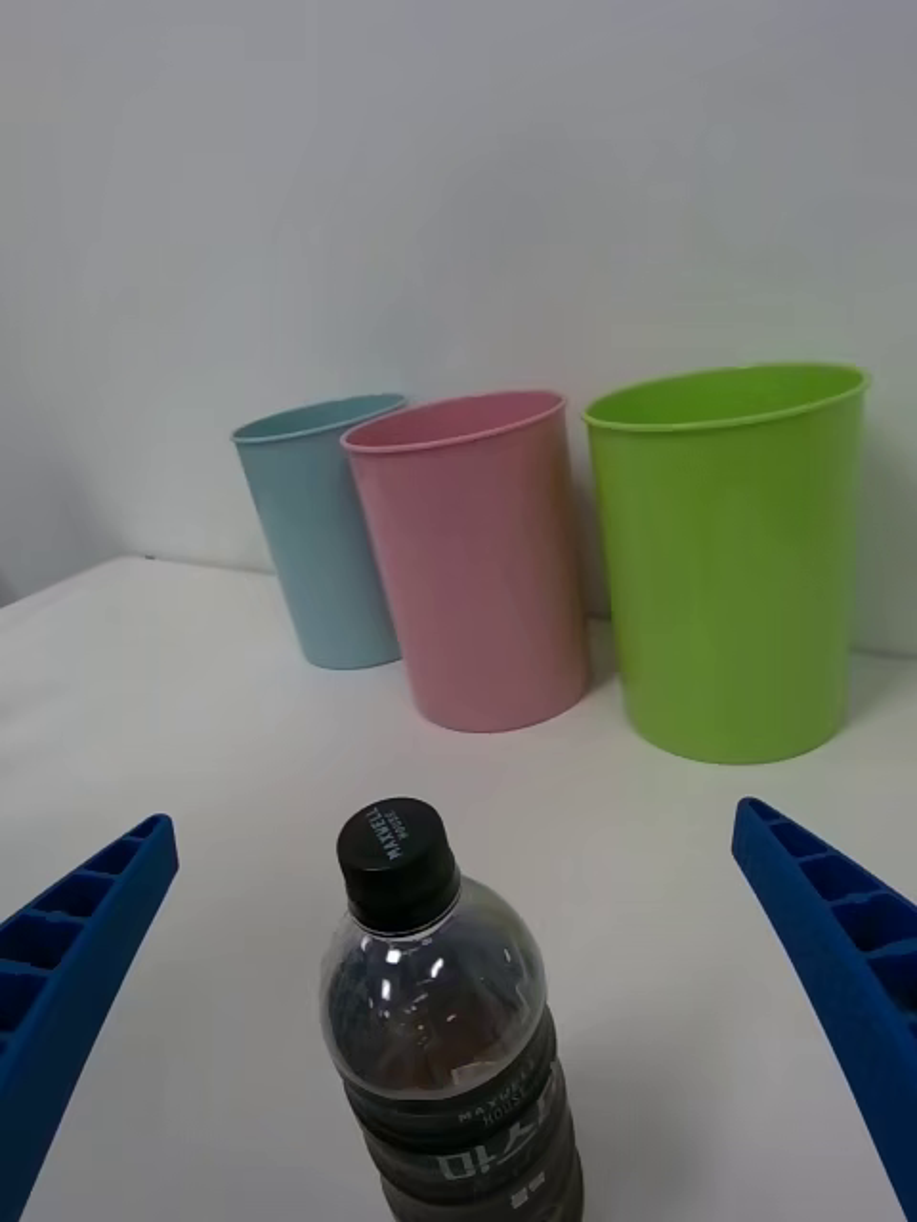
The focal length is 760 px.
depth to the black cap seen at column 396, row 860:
19.3cm
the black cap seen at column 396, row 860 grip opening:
3.0cm
